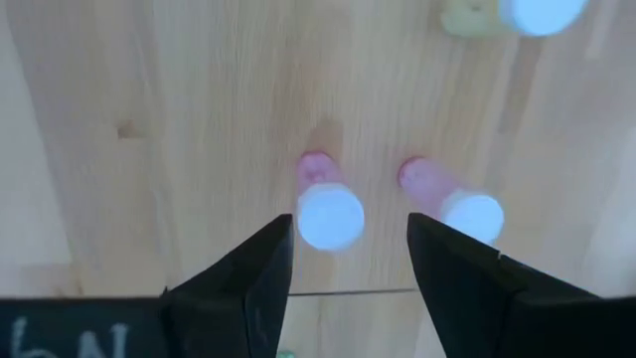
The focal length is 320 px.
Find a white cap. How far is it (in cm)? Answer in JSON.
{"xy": [330, 218], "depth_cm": 12.7}
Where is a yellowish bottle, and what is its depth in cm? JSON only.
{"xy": [473, 18], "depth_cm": 13.7}
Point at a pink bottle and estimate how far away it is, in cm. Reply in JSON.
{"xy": [455, 204], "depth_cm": 13.8}
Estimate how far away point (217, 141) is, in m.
0.17
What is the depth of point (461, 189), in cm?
14.7
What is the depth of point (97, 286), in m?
0.24
